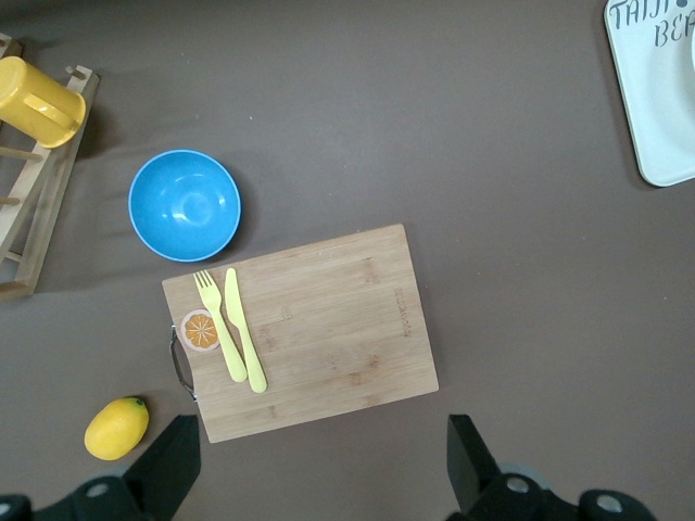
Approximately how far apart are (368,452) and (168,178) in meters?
0.460

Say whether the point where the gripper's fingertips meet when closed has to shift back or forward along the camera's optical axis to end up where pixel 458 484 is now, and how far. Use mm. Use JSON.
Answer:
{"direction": "back", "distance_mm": 32}

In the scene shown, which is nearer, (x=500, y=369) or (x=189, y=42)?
(x=189, y=42)

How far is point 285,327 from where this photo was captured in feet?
1.857

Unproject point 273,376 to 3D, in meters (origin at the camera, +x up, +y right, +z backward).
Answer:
(-0.151, -0.106, -0.573)

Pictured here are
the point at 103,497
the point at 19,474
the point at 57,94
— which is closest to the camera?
the point at 103,497

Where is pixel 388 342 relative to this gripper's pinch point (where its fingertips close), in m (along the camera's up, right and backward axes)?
(-0.043, 0.061, -0.408)

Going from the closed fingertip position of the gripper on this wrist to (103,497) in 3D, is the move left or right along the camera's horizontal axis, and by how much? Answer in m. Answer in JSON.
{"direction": "left", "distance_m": 0.049}

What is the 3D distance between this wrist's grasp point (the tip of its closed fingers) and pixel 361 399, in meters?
0.436

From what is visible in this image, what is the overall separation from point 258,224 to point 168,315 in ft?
0.577

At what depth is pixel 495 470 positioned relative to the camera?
11.6cm

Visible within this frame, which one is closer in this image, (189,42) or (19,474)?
(189,42)

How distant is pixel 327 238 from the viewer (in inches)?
22.30

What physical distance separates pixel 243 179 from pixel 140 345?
10.58 inches

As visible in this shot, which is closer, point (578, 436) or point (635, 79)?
point (635, 79)

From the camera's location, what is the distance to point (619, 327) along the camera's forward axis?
591 mm

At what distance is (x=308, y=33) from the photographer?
539 mm

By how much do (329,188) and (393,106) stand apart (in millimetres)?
136

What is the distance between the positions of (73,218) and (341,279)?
1.198 feet

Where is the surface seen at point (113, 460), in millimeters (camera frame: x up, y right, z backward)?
(-277, -336, -590)

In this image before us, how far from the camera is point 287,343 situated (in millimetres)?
569

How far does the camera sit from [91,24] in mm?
530

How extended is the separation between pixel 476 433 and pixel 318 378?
1.512 feet

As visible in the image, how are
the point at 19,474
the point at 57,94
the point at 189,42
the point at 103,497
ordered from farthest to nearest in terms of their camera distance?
the point at 19,474
the point at 189,42
the point at 57,94
the point at 103,497

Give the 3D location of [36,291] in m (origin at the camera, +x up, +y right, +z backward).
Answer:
(-0.035, -0.425, -0.563)

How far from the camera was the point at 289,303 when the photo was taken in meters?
0.562

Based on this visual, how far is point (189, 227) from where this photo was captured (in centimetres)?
54.5
